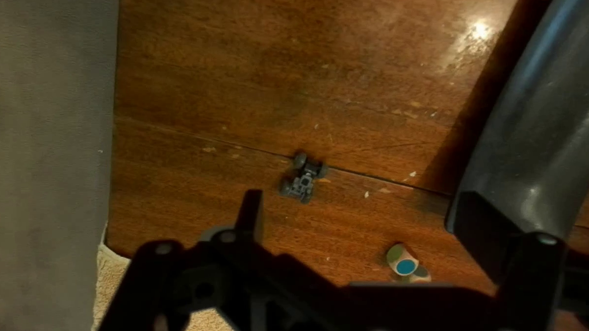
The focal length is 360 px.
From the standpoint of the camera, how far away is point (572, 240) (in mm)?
319

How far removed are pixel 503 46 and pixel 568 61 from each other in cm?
4.0

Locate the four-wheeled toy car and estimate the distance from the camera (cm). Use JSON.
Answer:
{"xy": [303, 179], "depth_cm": 27.1}

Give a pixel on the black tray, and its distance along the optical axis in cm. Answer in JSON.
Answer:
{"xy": [547, 125], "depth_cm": 25.7}

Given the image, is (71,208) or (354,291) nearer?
(354,291)

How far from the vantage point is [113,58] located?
0.99 m

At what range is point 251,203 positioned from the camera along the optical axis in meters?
0.14

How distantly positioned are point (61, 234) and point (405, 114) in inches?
53.11

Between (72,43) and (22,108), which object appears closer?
(72,43)

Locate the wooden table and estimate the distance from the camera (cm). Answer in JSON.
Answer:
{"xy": [209, 75], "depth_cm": 25.3}

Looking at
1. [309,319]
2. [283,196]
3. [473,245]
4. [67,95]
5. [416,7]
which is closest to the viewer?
[309,319]

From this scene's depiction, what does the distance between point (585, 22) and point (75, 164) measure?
49.45 inches

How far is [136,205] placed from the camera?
0.30 metres

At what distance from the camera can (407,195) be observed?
297mm

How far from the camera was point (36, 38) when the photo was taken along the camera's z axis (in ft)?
3.18

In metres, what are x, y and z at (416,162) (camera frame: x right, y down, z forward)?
(0.096, -0.002, 0.284)

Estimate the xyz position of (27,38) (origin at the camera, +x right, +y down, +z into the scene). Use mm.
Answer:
(-725, -346, 968)

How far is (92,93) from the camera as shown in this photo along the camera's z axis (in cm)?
103.5

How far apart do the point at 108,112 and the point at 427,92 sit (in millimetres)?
1032

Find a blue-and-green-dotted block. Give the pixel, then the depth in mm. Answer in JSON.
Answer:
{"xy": [402, 260], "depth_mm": 301}

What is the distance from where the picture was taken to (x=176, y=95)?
25.9cm
